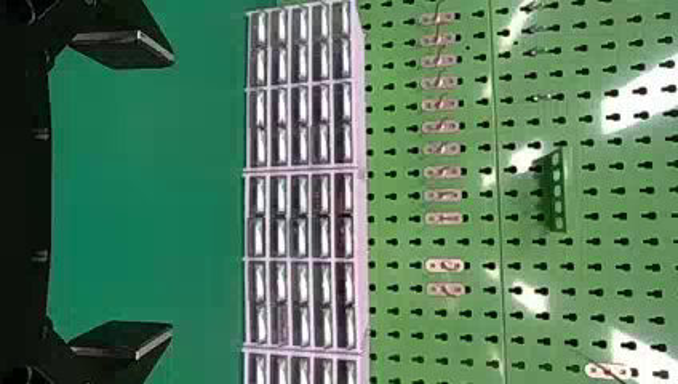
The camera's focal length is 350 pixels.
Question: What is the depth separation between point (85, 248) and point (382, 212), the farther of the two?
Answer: About 428 mm.

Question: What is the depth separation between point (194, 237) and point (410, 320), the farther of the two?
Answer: About 221 mm.

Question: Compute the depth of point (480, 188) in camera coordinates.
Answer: About 731 mm.

